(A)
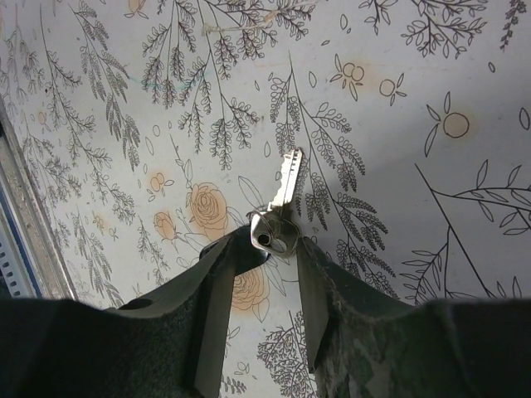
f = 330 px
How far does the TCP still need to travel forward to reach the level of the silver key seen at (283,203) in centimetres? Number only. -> 1.6
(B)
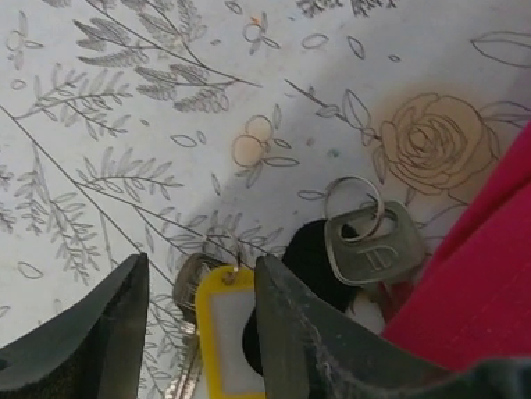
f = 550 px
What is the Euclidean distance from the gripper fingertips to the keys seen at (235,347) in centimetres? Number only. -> 2.9
